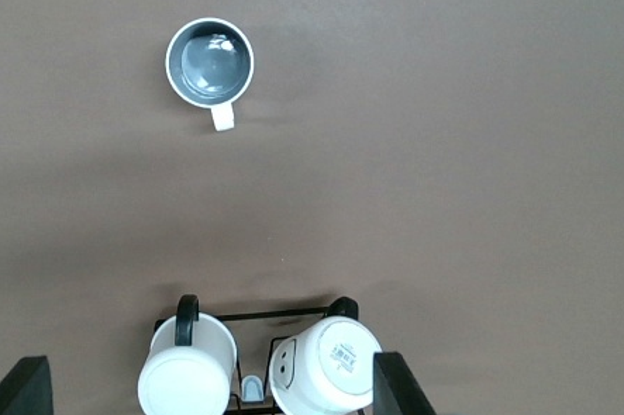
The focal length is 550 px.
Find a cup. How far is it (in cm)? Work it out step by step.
Position in the image: (186, 373)
Edge pixels: (150, 353), (230, 380)
Size in pixels = √((230 − 150)² + (380 − 353)²) = 84 px
True size ≈ 7.8 cm
Depth = focal length × true size / size in pixels = 550 × 7.8 / 84 = 51.1 cm
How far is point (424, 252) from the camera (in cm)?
63.4
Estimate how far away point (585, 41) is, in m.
0.591
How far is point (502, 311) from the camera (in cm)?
64.7
